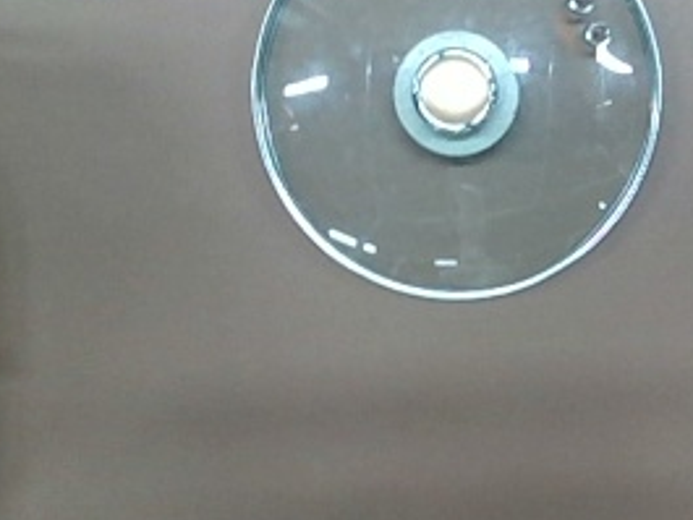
Find the distance between the spot at (673, 346) and the camera. (Unit: cm) Leave out the unit.

59.5

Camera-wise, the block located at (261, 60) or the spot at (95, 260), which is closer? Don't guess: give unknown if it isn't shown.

unknown

Tell me how far into the scene the spot at (121, 184) sits, measured from the camera. (Unit: cm) Leave out the unit.

63.0

